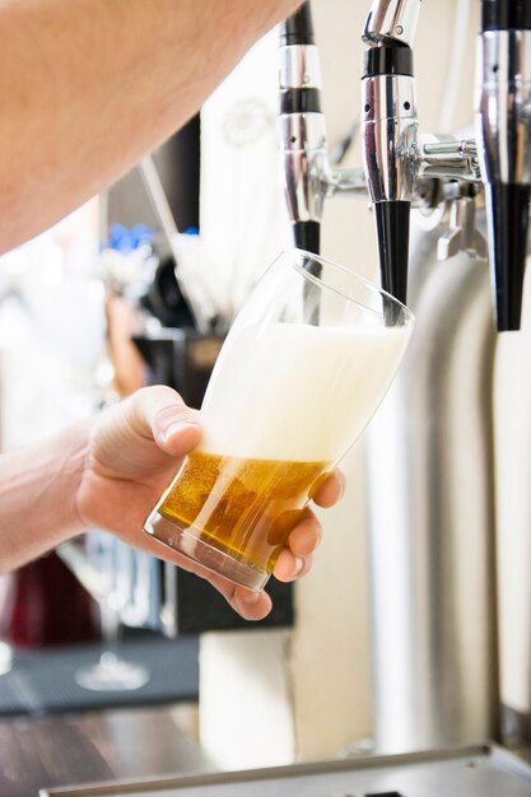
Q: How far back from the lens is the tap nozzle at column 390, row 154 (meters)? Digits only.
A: 0.879
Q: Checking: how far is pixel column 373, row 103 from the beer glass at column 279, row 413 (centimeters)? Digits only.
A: 15.9
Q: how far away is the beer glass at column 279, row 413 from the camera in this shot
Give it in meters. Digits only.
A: 0.923
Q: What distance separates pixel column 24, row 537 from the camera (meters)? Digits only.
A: 1.218
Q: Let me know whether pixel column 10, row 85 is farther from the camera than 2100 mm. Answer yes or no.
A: no
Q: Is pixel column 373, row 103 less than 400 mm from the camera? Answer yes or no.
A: no
